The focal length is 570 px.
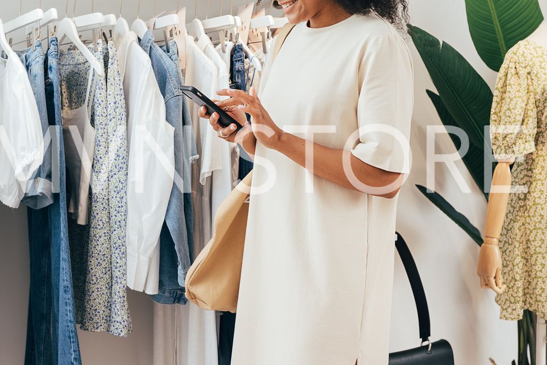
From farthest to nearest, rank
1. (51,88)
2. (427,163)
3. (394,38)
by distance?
(427,163) → (51,88) → (394,38)

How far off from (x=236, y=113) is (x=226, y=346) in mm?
762

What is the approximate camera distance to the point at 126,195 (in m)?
1.41

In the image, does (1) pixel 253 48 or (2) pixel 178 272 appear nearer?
(2) pixel 178 272

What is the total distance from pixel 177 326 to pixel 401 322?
999mm

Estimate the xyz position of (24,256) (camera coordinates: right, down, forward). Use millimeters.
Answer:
(-793, 236, 1753)

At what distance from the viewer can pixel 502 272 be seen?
5.95ft

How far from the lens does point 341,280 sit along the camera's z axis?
1.06 meters

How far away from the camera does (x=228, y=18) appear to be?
1.55 meters

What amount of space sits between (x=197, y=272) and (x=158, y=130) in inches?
14.5

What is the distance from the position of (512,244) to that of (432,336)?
2.30ft

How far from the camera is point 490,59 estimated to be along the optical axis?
2.00 meters

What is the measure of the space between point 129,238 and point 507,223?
1.15 meters

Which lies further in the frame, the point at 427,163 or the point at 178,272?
the point at 427,163

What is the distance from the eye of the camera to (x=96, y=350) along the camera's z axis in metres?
1.87

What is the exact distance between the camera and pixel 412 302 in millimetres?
2284

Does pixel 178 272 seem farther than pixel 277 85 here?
Yes

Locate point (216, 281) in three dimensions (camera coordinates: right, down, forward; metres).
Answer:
(-0.13, 0.22, 1.26)

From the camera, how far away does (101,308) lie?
1455 millimetres

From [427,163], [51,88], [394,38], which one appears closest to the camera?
[394,38]

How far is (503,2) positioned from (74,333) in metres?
1.67

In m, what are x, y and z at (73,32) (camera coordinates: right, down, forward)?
(-0.51, -0.38, 1.41)

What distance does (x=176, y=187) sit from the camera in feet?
4.60
